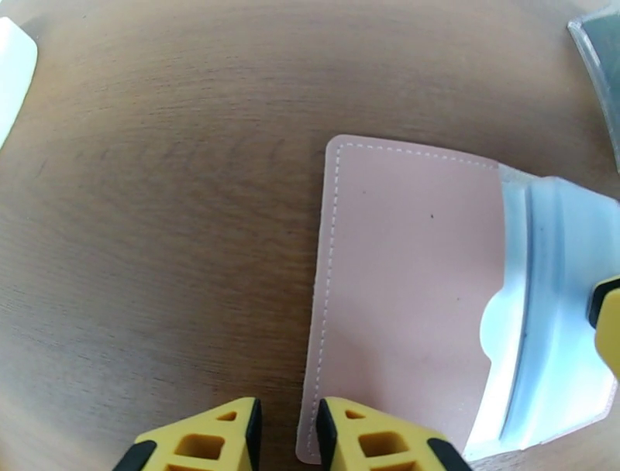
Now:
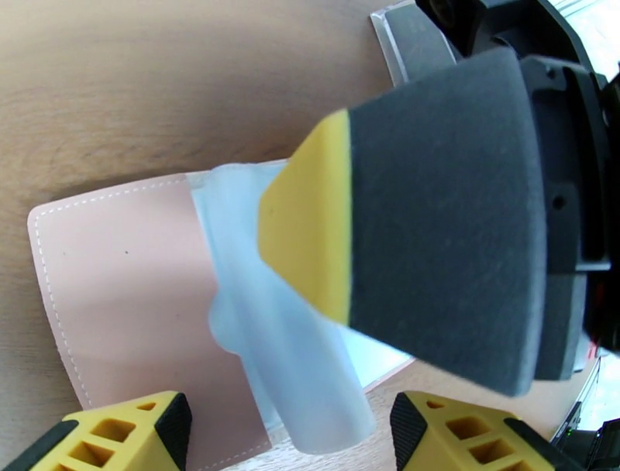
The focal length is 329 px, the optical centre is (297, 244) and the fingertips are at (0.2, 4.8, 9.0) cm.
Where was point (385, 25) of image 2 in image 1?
[584, 37]
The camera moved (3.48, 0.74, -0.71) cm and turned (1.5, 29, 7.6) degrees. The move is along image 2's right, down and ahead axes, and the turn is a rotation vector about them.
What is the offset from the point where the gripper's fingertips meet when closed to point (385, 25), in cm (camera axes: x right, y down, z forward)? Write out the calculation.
Same point in image 1: (584, 37)
Lens distortion: too large to triangulate
Estimated depth ~ 17.1 cm
Right of the camera ~ 5.8 cm
Down from the camera ~ -14.4 cm
Offset = (right, down, depth) - fingertips = (5.8, -14.4, 17.1) - (0.2, 4.8, 9.0) = (5.6, -19.2, 8.1) cm
Between the fingers? no
